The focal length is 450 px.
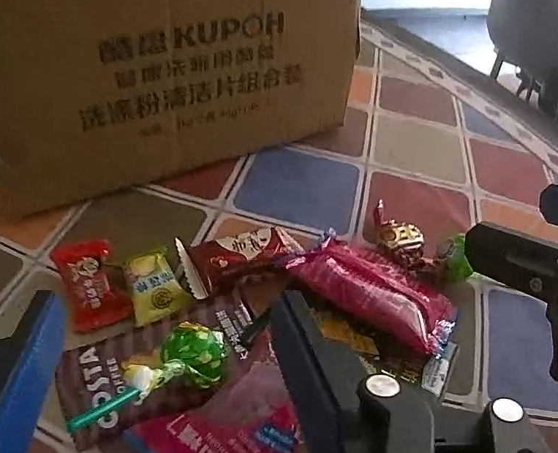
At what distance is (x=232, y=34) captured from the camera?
8.61 inches

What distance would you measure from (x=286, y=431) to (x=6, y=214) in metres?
0.201

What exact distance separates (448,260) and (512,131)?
0.202 m

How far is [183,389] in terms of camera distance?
0.518ft

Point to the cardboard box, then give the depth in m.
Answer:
(151, 54), 0.201 m

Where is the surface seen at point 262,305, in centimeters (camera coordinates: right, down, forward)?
(-0.7, 3.5, 20.2)

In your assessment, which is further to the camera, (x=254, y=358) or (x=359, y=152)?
(x=359, y=152)

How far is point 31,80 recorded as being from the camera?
176 millimetres

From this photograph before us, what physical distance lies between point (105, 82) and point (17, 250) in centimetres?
10.4

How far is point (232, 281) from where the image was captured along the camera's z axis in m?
0.202

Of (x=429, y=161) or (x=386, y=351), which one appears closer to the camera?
(x=386, y=351)

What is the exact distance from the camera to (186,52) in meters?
0.212

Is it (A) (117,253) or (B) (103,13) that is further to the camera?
(A) (117,253)

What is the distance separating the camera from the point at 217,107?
246mm

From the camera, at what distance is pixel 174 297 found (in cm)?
19.4

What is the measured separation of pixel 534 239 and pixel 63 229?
0.226 m

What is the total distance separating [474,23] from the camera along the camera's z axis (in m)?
2.767

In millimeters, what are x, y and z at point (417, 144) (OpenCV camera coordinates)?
(103, -57, 316)

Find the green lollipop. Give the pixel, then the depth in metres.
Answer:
[194, 353], 0.153 metres

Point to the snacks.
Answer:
[246, 346]
